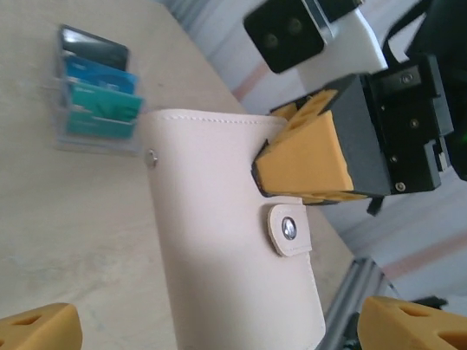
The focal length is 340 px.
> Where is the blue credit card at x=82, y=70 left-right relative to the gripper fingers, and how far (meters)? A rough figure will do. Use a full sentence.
Laterally, the blue credit card at x=82, y=70 lies away from the gripper tips by 0.15 meters to the left.
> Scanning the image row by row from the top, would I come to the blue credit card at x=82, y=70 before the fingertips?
Yes.
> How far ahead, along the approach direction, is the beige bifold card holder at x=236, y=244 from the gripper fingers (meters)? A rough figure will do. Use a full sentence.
The axial distance from the jaws to the beige bifold card holder at x=236, y=244 is 0.04 meters.
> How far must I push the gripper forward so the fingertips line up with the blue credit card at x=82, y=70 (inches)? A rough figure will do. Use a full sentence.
The along-axis distance from the fingertips to the blue credit card at x=82, y=70 works out to 13 inches.
